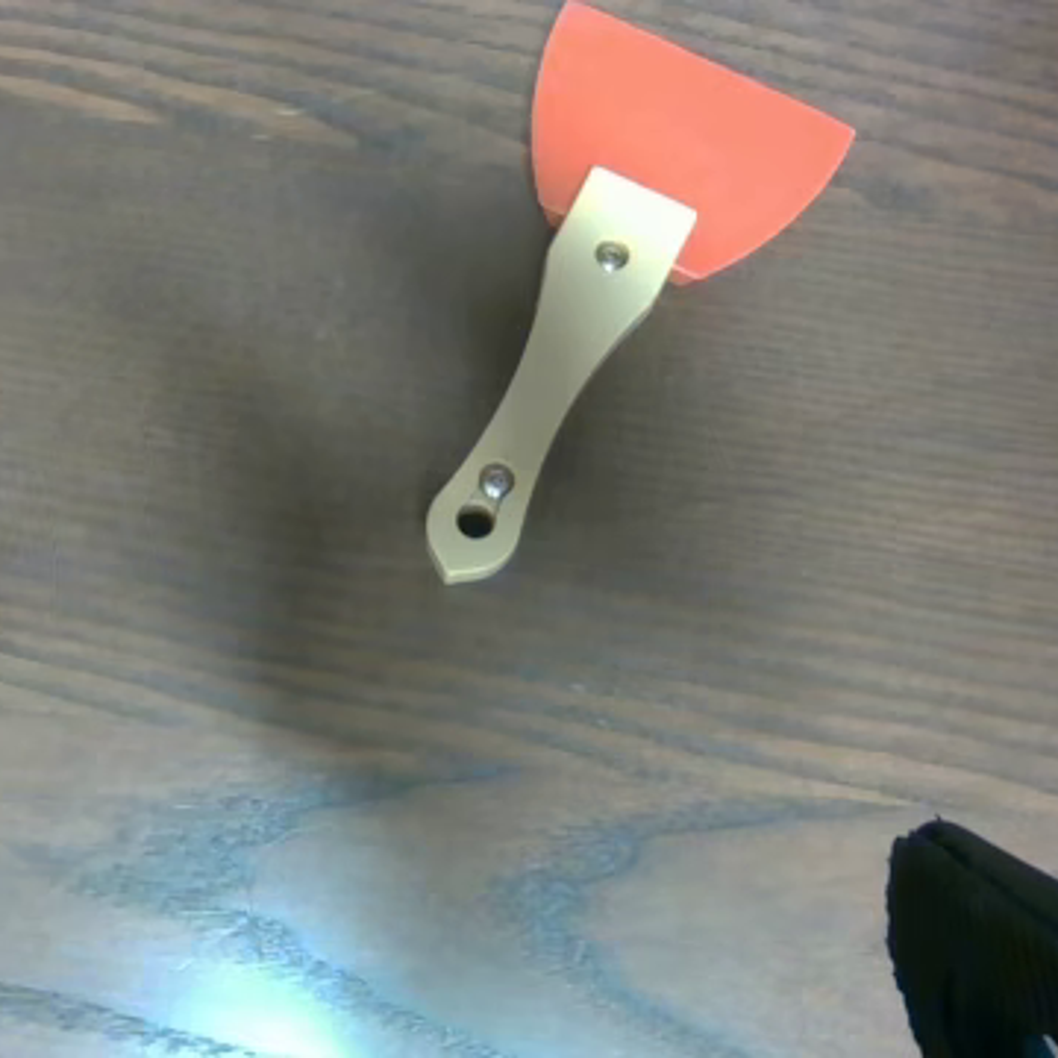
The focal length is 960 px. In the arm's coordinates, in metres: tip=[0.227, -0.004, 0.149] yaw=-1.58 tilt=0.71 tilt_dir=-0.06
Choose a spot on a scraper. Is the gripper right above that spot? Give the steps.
Scraper: pixel (683, 160)
Spot straight below the gripper: (401, 811)
Gap right in the picture: about 0.080 m
Gap up in the picture: about 0.189 m
Picture right, in the arm's axes = (cos(yaw), sin(yaw)) = (cos(-1.58), sin(-1.58)) = (-0.009, -1.000)
Picture up, in the arm's axes = (-sin(yaw), cos(yaw)) = (1.000, -0.009)
Move = gap right * picture right + gap up * picture up = 0.080 * (-0.009, -1.000) + 0.189 * (1.000, -0.009) = (0.188, -0.082) m
Target = tip + move = (0.227, -0.004) + (0.188, -0.082) = (0.415, -0.086) m
Length of the move = sqrt(0.188^2 + (-0.082)^2) = 0.205 m
Lined up (within 0.02 m)? 0.205 >= 0.02, so no
